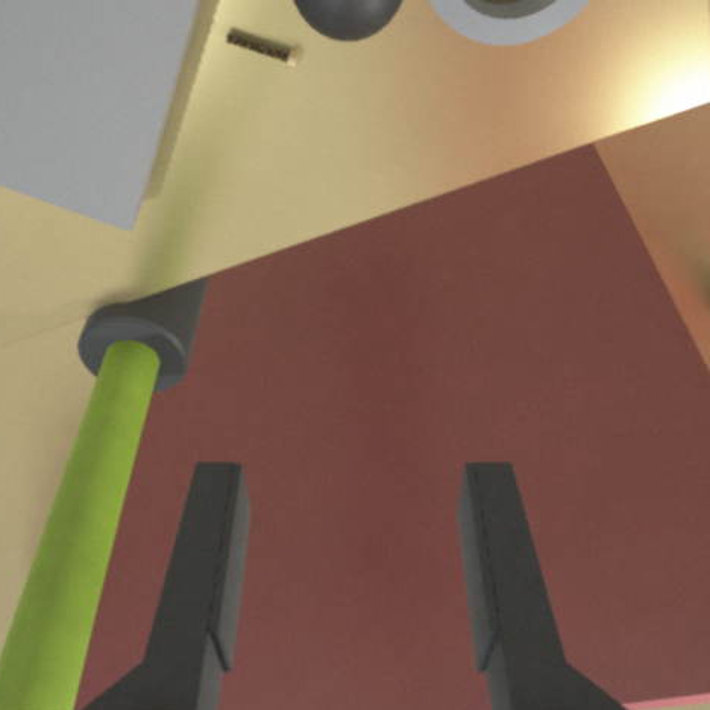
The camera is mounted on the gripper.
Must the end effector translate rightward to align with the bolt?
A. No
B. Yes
A.

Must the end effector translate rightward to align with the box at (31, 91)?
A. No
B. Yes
A.

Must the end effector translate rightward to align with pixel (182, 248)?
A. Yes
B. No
B.

